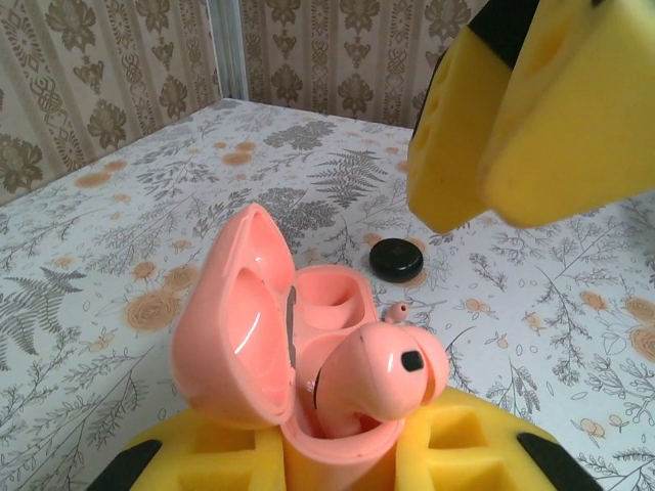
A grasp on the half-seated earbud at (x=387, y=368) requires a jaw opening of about 14 millimeters.
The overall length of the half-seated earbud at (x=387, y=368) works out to 23 millimeters.
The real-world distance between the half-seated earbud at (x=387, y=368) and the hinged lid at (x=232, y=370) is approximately 21 millimeters.
